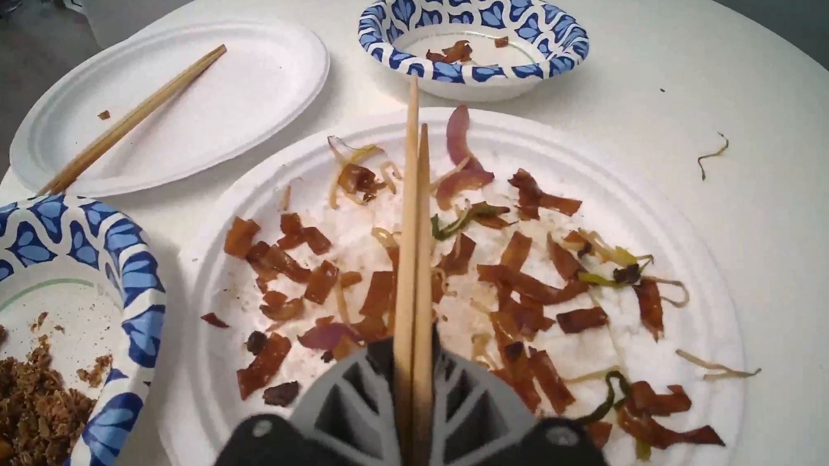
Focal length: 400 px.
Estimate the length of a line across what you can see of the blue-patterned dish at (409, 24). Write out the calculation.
True size ≈ 16.8 cm
Edge pixels: (358, 31), (586, 55)
Apparent size = √((586 − 358)² + (55 − 31)²) = 229 px
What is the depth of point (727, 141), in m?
0.279
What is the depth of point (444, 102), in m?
0.303
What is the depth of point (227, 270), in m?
0.188
